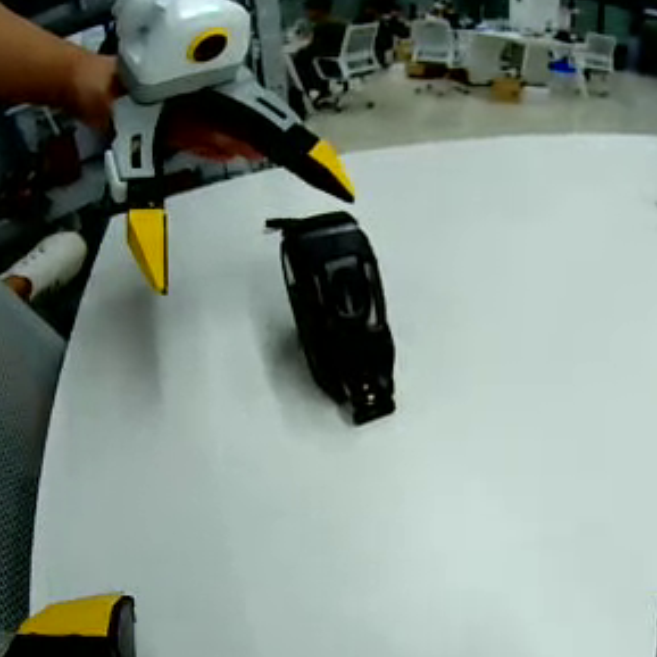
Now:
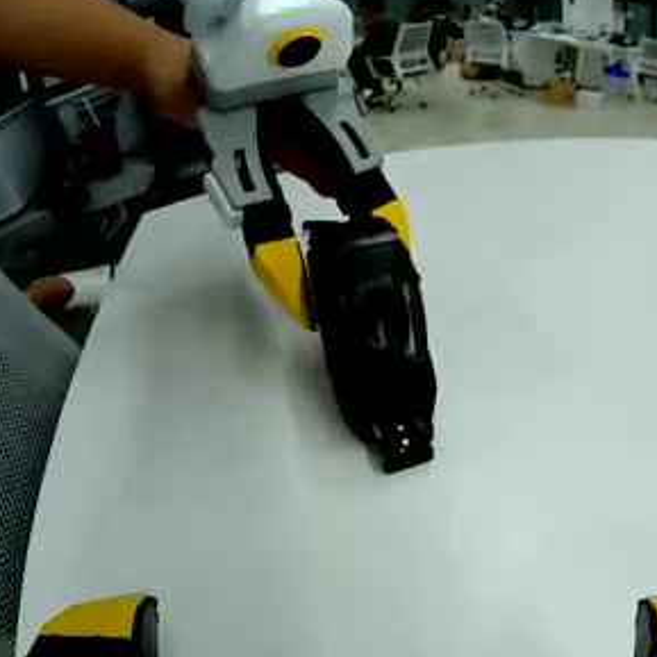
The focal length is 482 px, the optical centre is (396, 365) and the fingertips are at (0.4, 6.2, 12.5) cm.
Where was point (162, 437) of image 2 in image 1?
[151, 416]
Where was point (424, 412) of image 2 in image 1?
[385, 370]
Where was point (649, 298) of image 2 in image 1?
[580, 275]
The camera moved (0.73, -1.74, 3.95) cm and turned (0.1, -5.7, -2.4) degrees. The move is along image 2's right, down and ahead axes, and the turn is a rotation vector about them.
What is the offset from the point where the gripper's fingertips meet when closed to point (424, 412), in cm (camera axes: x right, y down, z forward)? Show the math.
Match in image 1: (385, 370)
Lens distortion: small
With the camera's turn undone = (385, 370) rotated by (-0.1, 5.7, 2.4) degrees = (433, 371)
Parallax in y = 371 - 412 = -41 px
Pixels from centre = 371 - 365 = 6 px
Depth = (focal length × move down - pixels from centre × move ahead) / parallax = (482 × (-1.74) - 6 × 3.95) / (-41) = (-838.68 - 23.7) / (-41) = -862.38 / (-41) = 21.0 cm
Right of the camera = (x - centre x) × depth / focal length = (424 - 396) × 21.0 / 482 = 1.2 cm
Down from the camera = (y - centre y) × depth / focal length = (412 - 365) × 21.0 / 482 = 2.0 cm
Offset = (right, down, depth) - fingertips = (1.2, 2.0, 21.0) - (0.4, 6.2, 12.5) = (0.8, -4.2, 8.5) cm
Would the fingertips close on that exact spot? no
